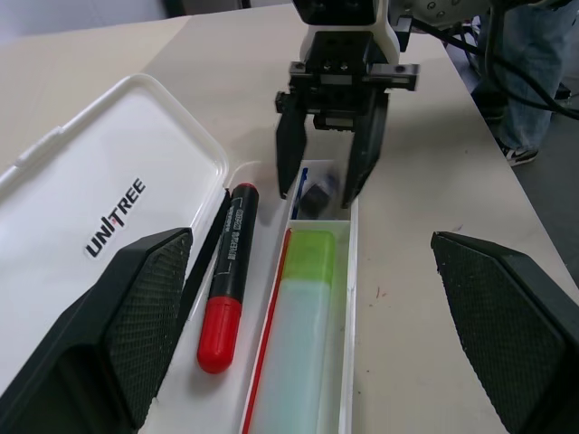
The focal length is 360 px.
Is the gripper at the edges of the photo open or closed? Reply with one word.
Open

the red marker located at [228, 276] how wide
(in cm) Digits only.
1.6

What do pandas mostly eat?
Pandas mostly eat bamboo.

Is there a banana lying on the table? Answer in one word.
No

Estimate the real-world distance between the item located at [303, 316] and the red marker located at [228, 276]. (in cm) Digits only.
4.1

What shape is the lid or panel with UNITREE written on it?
It is a flat rectangle with rounded corners.

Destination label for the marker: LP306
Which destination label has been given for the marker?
The marker's destination label is LP306.

